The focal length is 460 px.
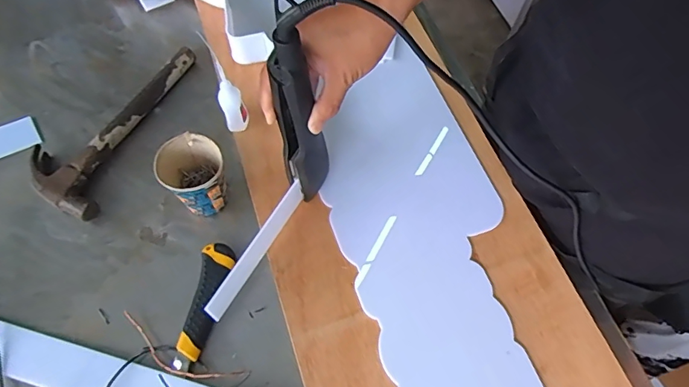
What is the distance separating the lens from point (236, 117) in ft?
2.037

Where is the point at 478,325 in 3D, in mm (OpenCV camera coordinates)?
(154, 152, 529)

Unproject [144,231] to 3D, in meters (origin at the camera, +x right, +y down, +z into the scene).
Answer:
(-0.259, 0.049, 0.596)

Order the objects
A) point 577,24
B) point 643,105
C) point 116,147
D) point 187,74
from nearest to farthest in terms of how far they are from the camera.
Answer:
point 643,105
point 577,24
point 116,147
point 187,74

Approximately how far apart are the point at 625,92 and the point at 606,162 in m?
0.075

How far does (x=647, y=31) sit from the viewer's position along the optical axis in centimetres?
24.7

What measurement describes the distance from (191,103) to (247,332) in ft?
1.174

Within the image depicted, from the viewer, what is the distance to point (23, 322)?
21.25 inches

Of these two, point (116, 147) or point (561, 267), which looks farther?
point (116, 147)

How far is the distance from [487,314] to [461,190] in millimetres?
163

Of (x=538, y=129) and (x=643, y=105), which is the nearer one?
(x=643, y=105)

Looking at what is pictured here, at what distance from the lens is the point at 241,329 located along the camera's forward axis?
539mm

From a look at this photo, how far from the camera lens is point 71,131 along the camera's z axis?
2.144 ft

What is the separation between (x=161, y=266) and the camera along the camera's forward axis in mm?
577

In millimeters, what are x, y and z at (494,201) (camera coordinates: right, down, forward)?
(195, 11, 598)

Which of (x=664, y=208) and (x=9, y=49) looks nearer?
(x=664, y=208)

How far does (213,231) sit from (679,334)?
775 millimetres

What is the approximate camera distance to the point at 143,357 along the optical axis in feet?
1.708

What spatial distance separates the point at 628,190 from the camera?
0.333 m

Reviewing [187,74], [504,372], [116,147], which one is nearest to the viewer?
[504,372]

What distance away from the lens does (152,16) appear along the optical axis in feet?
2.520

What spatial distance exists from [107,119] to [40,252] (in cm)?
21.0

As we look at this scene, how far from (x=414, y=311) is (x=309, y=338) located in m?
0.125
